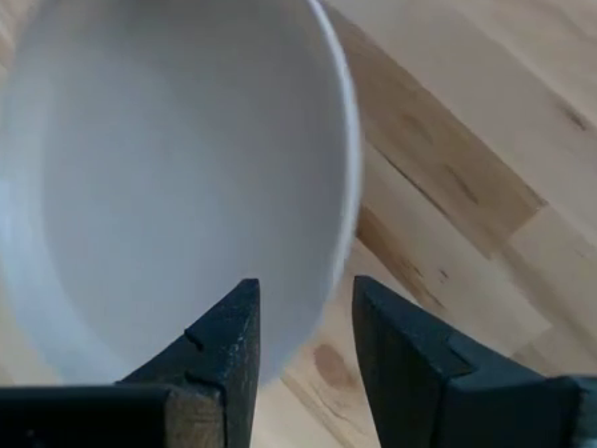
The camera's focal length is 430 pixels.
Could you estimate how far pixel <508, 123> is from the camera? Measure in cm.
24.8 centimetres
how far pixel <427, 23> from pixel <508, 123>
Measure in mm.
74 millimetres
